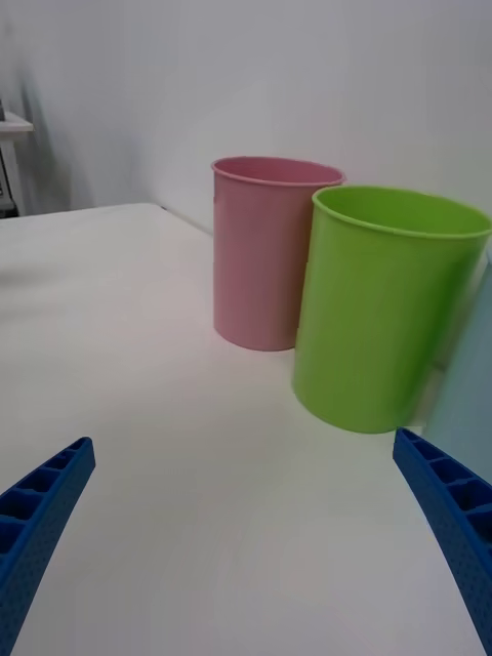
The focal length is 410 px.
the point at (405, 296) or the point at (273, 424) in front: The point at (405, 296)
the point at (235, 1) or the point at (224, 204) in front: The point at (224, 204)
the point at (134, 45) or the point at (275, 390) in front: The point at (275, 390)
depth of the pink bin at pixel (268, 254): 18.9 inches
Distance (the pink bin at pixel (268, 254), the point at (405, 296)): 7.3 inches
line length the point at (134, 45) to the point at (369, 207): 34.3 inches
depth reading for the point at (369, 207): 17.6 inches
